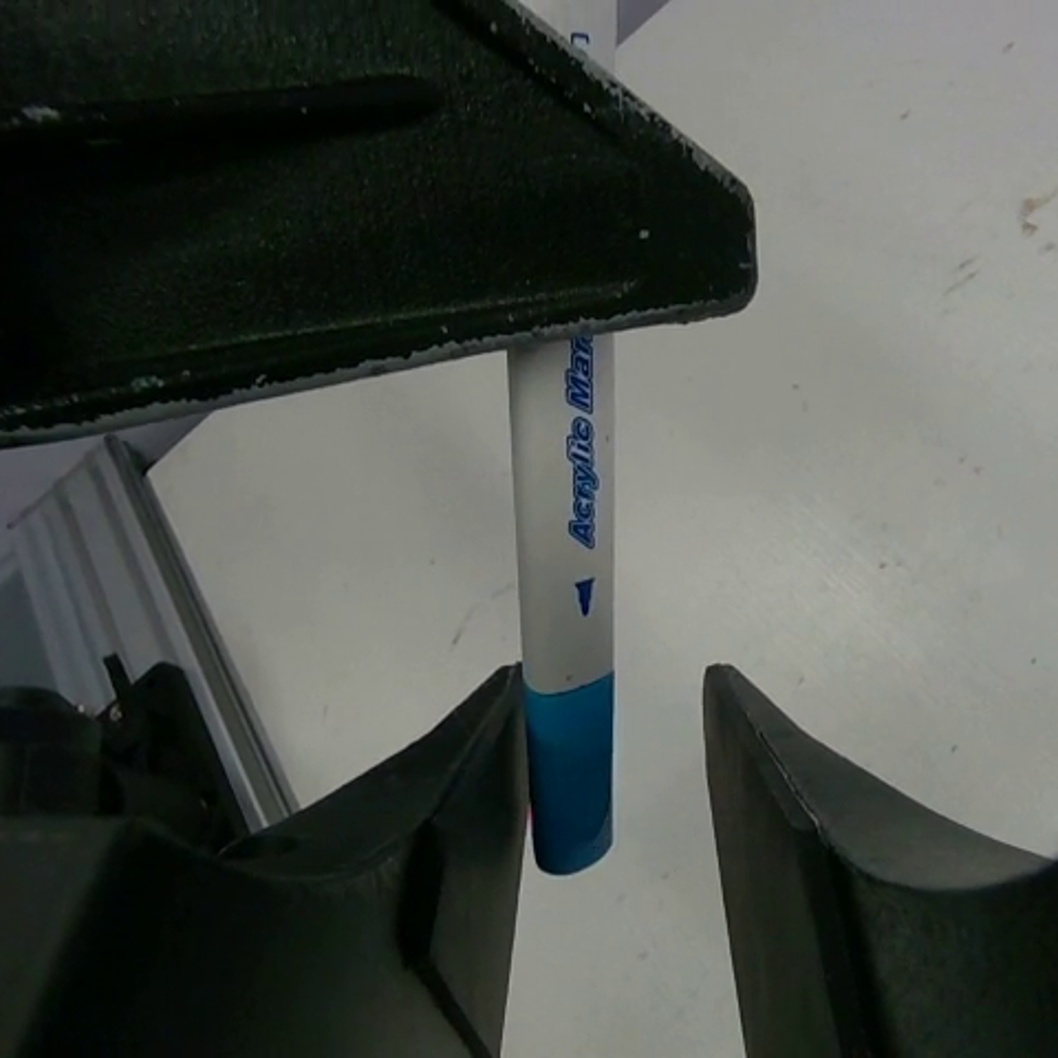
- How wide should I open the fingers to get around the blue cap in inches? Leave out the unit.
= 0.4
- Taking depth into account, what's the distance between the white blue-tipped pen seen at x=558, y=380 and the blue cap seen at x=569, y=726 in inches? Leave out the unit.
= 1.8
